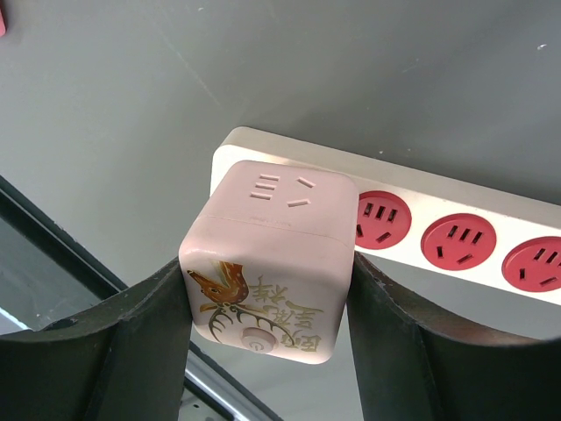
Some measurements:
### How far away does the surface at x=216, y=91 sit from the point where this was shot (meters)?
0.193m.

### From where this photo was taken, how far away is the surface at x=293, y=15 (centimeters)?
16.5cm.

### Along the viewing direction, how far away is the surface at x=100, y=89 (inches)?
8.1in.

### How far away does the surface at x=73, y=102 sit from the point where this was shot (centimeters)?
21.5cm.

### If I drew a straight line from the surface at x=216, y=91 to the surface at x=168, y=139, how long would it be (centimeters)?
4.7cm.

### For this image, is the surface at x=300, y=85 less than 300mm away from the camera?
Yes.

